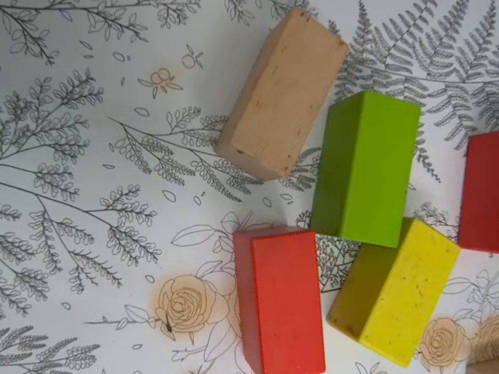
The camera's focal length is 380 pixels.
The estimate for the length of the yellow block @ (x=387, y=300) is 5.9 cm.
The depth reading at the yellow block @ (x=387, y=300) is 17.1 cm.
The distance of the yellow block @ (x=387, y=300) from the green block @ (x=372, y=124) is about 7.3 cm.
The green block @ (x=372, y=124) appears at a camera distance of 16.4 cm.
